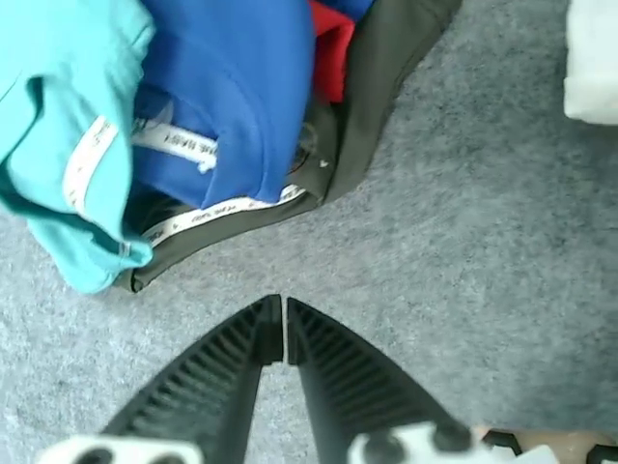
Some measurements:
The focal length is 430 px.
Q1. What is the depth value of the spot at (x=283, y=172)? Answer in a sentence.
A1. Looking through the camera, the spot at (x=283, y=172) is about 7.1 in away.

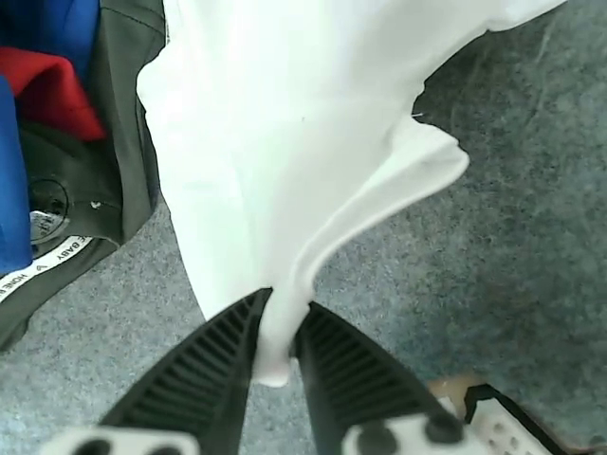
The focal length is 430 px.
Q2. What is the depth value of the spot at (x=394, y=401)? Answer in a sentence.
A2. Looking through the camera, the spot at (x=394, y=401) is about 3.4 in away.

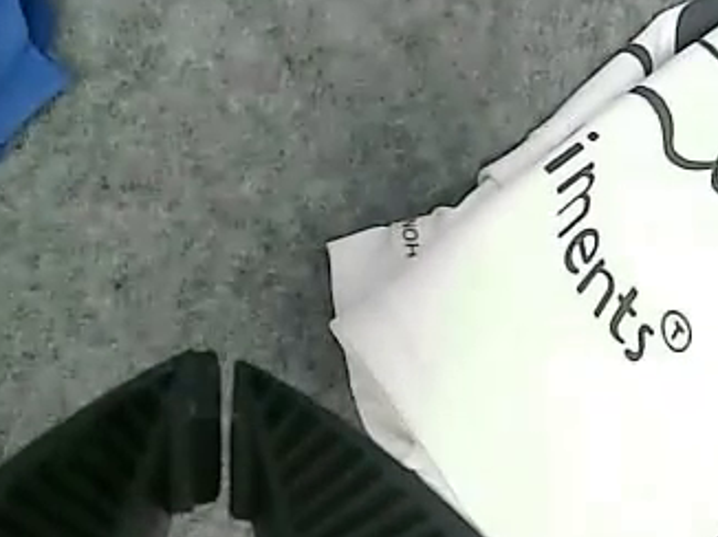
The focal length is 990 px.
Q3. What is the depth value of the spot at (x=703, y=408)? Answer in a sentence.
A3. Looking through the camera, the spot at (x=703, y=408) is about 11.8 in away.

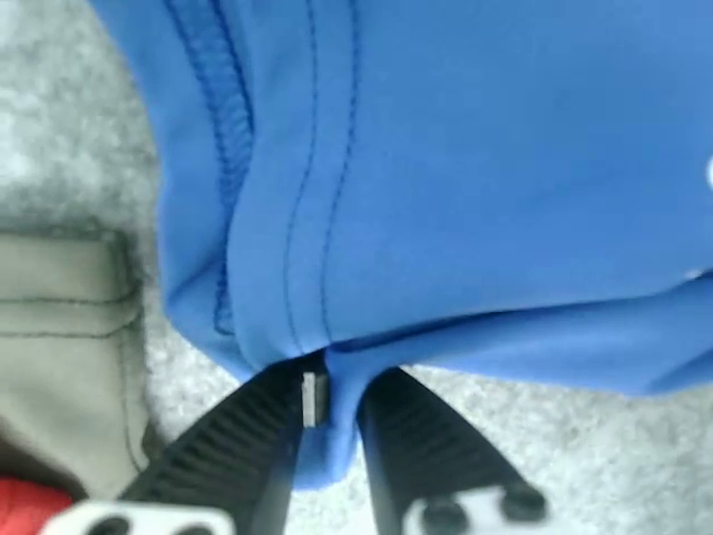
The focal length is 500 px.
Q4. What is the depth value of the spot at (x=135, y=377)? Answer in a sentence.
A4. Looking through the camera, the spot at (x=135, y=377) is about 4.2 in away.

